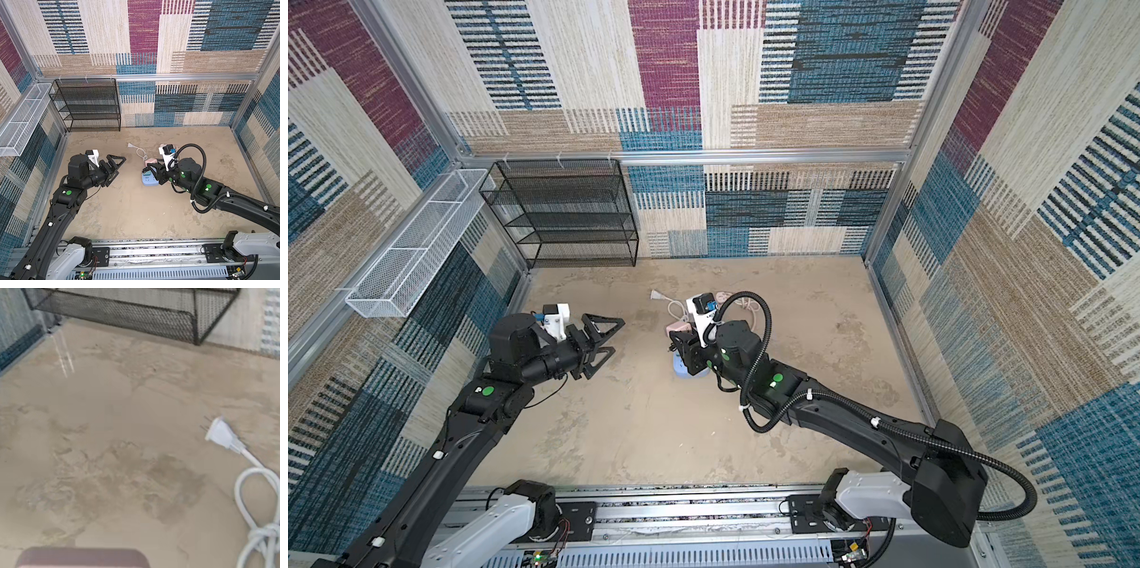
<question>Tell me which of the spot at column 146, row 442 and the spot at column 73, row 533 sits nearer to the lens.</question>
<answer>The spot at column 73, row 533 sits closer.</answer>
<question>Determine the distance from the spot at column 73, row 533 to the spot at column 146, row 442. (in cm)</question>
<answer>Straight line: 14.9 centimetres.</answer>
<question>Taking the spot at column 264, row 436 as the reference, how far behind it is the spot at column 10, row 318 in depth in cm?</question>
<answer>It's 26.5 centimetres farther away.</answer>
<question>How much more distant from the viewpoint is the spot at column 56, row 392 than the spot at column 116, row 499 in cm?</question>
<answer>16.1 centimetres behind.</answer>
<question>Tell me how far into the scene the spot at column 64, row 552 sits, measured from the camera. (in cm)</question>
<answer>The camera is 10.9 centimetres from the spot at column 64, row 552.</answer>
